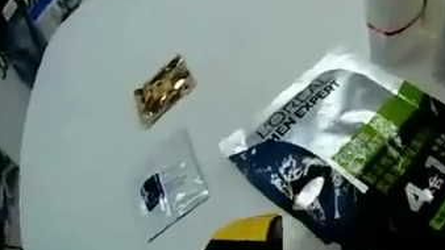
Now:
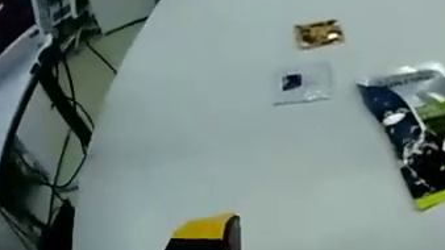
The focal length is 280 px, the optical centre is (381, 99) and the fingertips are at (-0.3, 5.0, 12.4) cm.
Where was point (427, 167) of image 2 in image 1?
out of view
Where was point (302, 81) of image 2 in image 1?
[162, 184]
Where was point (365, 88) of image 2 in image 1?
[243, 158]
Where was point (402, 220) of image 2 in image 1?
out of view
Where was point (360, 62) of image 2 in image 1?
[223, 112]
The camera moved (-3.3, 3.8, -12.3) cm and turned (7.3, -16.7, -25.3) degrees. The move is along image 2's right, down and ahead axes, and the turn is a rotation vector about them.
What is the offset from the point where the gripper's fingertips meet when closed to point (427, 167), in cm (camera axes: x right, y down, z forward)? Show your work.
Match in image 1: out of view, so can't triangulate
Depth ~ 23.2 cm
Right of the camera ~ 3.9 cm
Down from the camera ~ 5.9 cm
Offset = (right, down, depth) - fingertips = (3.9, 5.9, 23.2) - (-0.3, 5.0, 12.4) = (4.2, 0.9, 10.8) cm
Would the fingertips close on that exact spot? no
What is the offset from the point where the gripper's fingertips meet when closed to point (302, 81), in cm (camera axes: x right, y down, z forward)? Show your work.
Match in image 1: (162, 184)
Lens distortion: too large to triangulate
Depth ~ 30.1 cm
Right of the camera ~ -8.8 cm
Down from the camera ~ -2.0 cm
Offset = (right, down, depth) - fingertips = (-8.8, -2.0, 30.1) - (-0.3, 5.0, 12.4) = (-8.5, -7.0, 17.7) cm
Would the fingertips close on that exact spot? no
